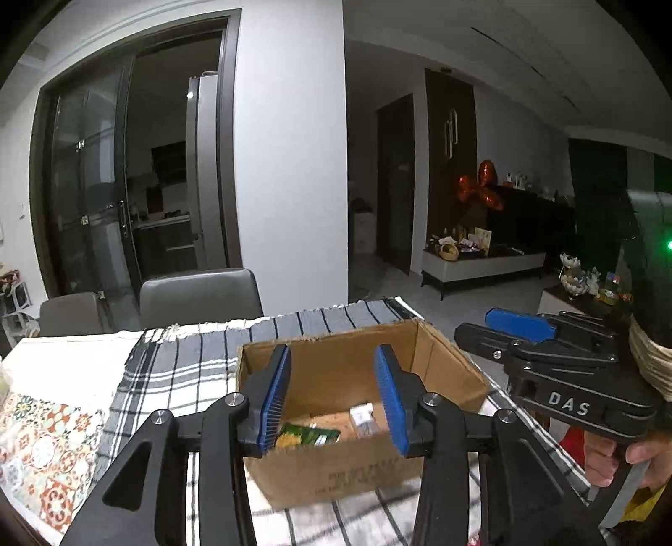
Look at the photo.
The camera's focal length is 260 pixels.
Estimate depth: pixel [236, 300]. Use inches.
Looks like 26.0 in.
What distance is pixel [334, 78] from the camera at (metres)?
Somewhere near 1.059 m.
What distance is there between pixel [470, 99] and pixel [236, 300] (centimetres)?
Looks like 298.3 cm.
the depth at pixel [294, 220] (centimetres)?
Around 132.3 cm.
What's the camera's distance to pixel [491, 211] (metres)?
Around 2.358 m.
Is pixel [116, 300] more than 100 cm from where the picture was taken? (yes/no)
yes
